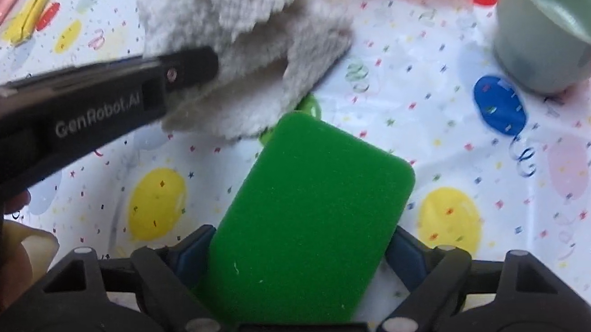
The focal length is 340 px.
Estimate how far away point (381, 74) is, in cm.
20.7
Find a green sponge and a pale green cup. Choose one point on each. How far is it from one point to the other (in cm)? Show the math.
Green sponge: pixel (301, 240), depth ≈ 12.7 cm
Pale green cup: pixel (560, 24), depth ≈ 12.7 cm
Gap in the image plane ≈ 17.0 cm
Depth gap = 12.7 - 12.7 = 0.0 cm
Distance = √(gap in the image plane² + depth gap²) = √(17.0² + 0.0²) = 17.0 cm
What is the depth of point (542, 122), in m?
0.18
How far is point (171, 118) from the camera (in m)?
0.16
